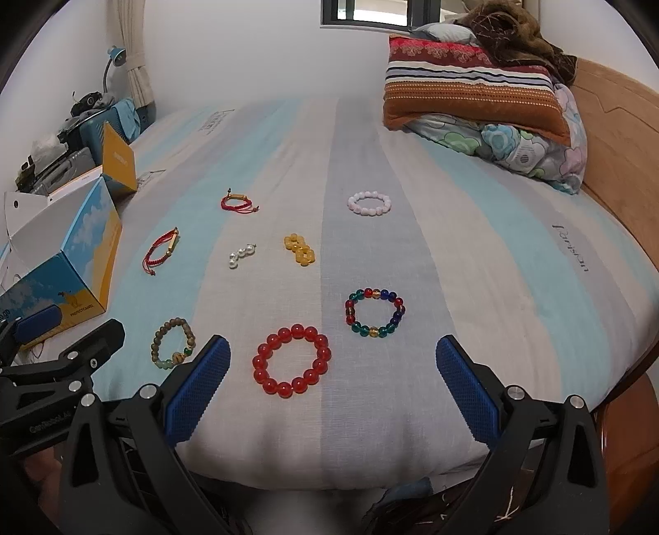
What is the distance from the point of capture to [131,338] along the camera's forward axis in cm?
22.2

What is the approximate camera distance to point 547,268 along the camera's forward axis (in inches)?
12.30

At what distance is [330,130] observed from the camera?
2.463ft

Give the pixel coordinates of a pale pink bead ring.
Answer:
[370, 203]

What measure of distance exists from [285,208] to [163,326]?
0.259 m

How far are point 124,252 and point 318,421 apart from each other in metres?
0.404

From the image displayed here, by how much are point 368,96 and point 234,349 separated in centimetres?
126.1

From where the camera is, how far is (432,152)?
26.67 inches

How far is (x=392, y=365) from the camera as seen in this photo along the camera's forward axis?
0.742 feet

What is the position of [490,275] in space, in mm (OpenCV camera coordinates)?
(214, 10, 306)

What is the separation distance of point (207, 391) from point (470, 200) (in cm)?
52.7

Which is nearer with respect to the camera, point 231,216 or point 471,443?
point 471,443

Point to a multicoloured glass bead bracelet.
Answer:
(375,313)

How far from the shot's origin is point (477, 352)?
23.0 centimetres

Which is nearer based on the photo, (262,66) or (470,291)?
(470,291)

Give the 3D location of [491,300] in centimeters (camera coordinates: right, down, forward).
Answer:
(19.7, 4.0, 27.6)

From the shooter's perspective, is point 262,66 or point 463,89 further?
point 262,66

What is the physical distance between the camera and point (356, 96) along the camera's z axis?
1040 mm

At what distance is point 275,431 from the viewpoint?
0.588 feet

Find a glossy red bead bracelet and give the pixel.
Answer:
(291,360)

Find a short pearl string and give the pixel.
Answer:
[251, 250]
